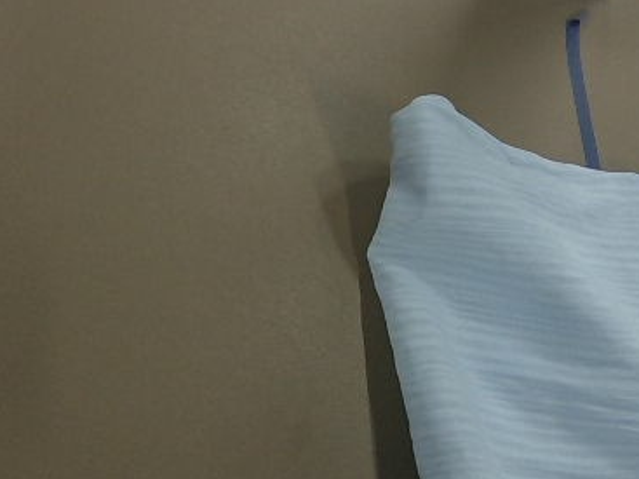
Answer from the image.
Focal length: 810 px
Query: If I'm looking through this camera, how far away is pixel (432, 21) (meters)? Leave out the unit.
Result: 0.428
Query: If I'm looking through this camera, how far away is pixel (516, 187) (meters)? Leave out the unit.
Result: 0.404
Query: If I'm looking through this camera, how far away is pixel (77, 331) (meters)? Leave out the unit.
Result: 0.279
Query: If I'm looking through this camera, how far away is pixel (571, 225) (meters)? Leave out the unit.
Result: 0.411
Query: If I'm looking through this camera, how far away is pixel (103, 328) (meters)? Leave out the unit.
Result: 0.283
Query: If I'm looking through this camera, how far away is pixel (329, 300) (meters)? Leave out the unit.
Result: 0.330
